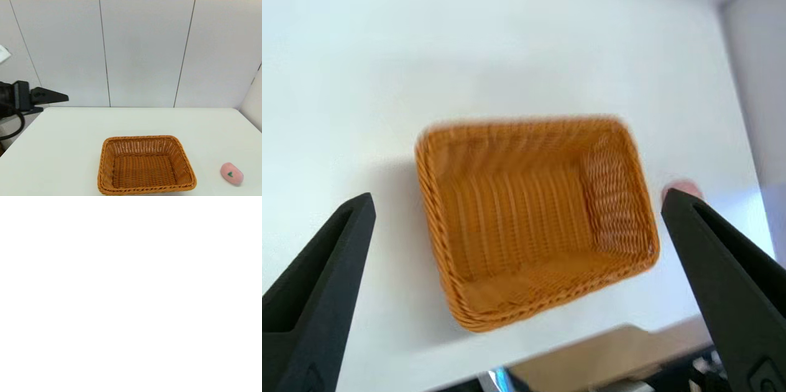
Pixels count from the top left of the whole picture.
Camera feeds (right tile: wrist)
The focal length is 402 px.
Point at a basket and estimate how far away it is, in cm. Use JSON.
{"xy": [613, 179], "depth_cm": 51.9}
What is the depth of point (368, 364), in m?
0.40
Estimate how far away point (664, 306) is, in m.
0.62
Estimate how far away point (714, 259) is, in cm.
9.9
